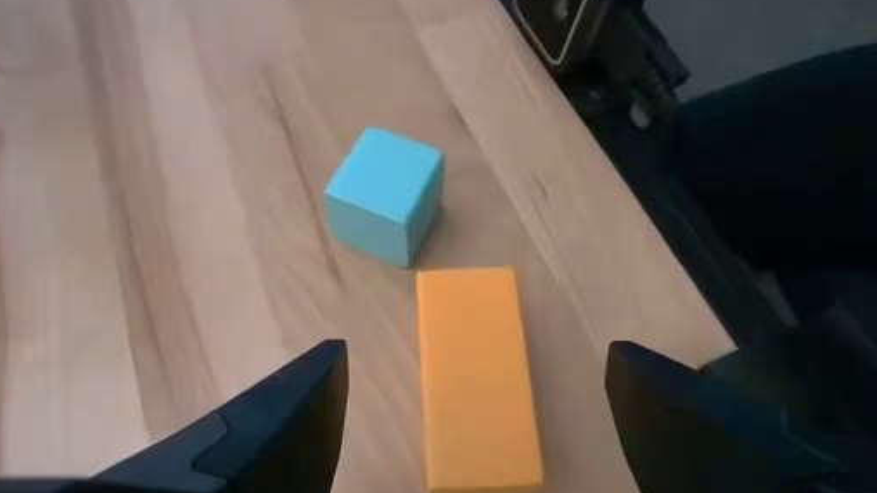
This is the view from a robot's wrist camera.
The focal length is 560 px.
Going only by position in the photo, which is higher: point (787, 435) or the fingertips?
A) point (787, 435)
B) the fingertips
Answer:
B) the fingertips
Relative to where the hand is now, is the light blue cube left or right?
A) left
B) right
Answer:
A) left
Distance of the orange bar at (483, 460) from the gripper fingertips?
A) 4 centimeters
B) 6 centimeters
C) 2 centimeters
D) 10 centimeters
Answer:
A) 4 centimeters
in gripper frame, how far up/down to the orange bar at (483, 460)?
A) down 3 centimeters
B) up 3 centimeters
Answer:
A) down 3 centimeters
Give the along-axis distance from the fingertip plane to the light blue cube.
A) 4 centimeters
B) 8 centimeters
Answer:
B) 8 centimeters
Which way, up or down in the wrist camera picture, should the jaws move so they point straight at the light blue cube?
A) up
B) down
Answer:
A) up
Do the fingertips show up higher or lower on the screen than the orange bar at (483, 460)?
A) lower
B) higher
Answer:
B) higher
